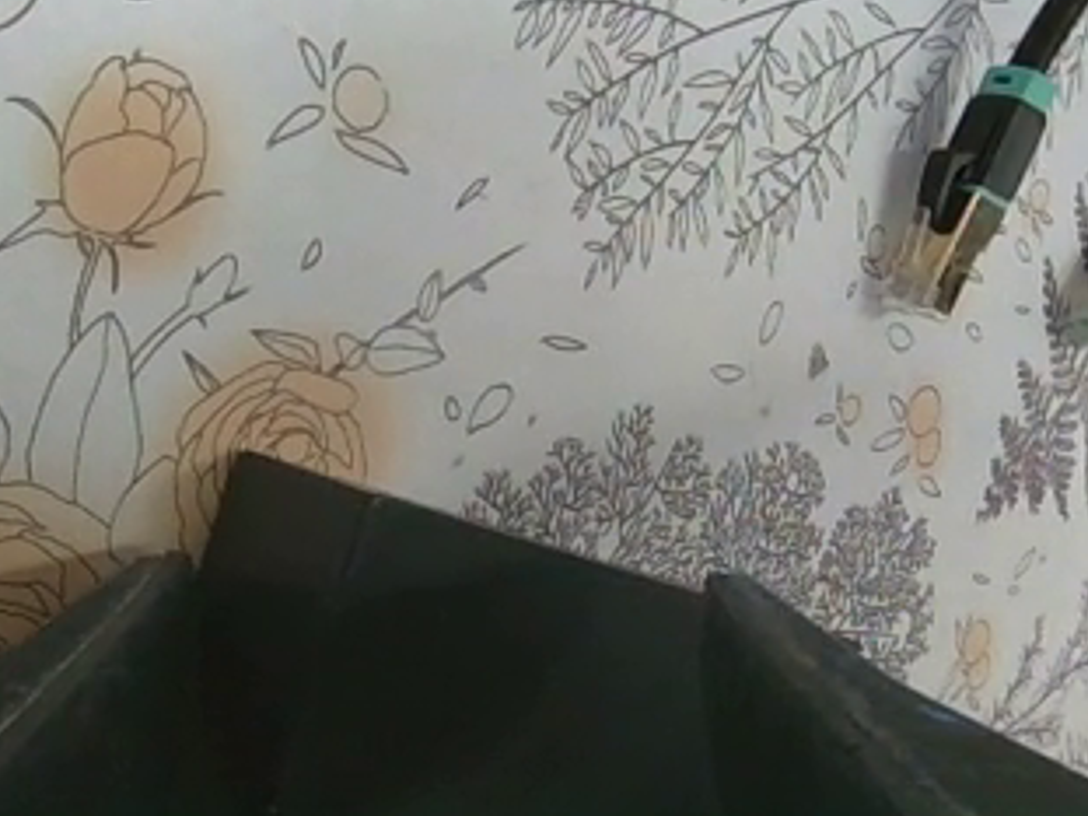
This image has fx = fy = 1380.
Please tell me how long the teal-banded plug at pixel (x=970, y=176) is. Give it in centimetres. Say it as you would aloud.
four centimetres
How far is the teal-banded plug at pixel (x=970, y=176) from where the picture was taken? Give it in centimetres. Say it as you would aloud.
twenty-two centimetres
